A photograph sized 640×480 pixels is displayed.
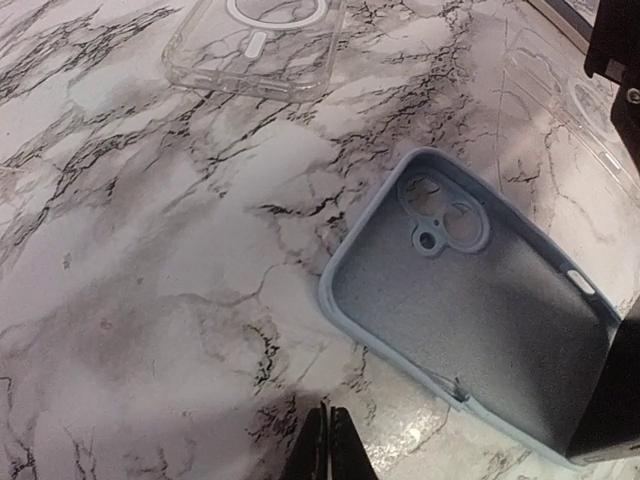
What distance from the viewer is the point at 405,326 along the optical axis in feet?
0.362

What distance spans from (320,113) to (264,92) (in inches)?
1.00

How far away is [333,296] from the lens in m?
0.109

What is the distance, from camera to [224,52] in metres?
0.135

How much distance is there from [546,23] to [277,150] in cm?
30.1

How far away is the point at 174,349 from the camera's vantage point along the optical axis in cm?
9.6

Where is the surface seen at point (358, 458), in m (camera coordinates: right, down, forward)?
(0.007, 0.047, 0.065)

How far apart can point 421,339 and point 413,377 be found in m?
0.013

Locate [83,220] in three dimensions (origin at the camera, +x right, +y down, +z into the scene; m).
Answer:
(-0.089, -0.010, 0.101)

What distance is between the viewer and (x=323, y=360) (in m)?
0.103

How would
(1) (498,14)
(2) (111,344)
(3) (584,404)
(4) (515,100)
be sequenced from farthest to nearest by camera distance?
(1) (498,14)
(4) (515,100)
(3) (584,404)
(2) (111,344)

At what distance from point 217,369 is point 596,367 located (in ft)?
0.546

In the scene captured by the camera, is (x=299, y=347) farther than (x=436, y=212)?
No

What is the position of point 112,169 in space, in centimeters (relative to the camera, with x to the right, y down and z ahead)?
(-8.2, -3.0, 10.9)

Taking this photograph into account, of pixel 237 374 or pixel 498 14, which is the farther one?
pixel 498 14

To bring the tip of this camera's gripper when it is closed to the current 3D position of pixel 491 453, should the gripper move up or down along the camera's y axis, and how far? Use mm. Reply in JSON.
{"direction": "down", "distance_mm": 26}

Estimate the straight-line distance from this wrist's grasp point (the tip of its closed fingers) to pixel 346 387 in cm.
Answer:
1.3

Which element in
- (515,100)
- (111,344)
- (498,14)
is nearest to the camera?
(111,344)

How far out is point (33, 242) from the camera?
0.095m

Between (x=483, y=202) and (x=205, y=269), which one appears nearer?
(x=205, y=269)

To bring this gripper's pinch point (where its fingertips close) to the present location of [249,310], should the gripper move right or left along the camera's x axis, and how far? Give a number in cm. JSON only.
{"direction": "left", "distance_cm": 2.5}

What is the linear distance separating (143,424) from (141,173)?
88mm

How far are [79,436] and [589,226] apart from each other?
24.7 cm

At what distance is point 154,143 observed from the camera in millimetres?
115

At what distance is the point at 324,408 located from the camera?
9.8cm

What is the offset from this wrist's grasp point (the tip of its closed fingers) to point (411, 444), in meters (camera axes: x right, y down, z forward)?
(0.028, 0.014, 0.006)

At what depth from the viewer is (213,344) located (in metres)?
0.099
